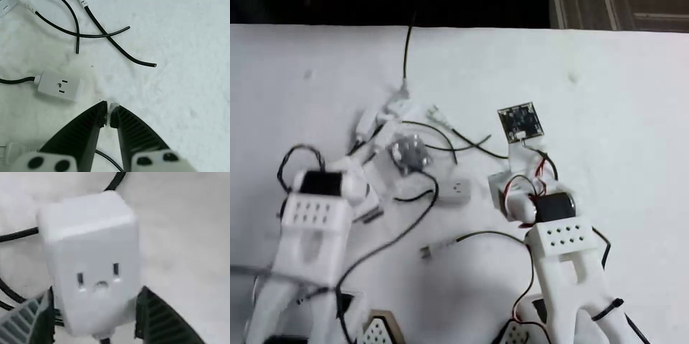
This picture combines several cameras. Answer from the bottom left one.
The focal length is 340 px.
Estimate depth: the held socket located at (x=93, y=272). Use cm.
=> 11.7 centimeters
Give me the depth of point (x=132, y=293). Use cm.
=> 12.6 centimeters
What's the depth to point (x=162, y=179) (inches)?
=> 6.9 inches
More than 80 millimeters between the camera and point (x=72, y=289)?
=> yes
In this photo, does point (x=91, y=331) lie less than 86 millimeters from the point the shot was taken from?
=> no
